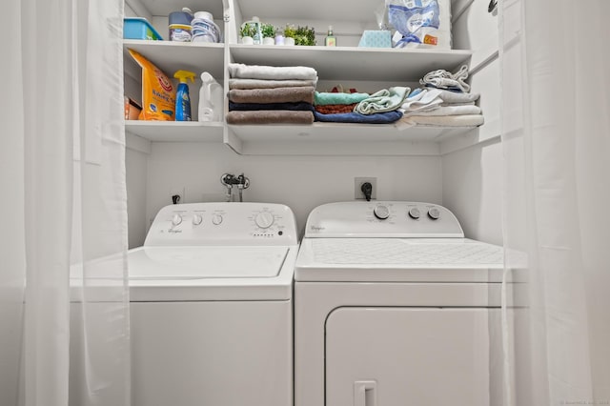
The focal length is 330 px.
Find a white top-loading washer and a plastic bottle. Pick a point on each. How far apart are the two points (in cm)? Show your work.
White top-loading washer: pixel (216, 253), depth ≈ 123.1 cm
Plastic bottle: pixel (183, 95), depth ≈ 151.0 cm
Difference across the image ≈ 70.5 cm
Depth difference = 151.0 - 123.1 = 27.9 cm
Distance = √(difference across the image² + depth difference²) = √(70.5² + 27.9²) = 75.8 cm
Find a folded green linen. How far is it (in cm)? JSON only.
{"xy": [383, 100], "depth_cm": 138.8}
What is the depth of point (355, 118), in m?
1.379
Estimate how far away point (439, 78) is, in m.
1.434
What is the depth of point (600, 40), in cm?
78.9
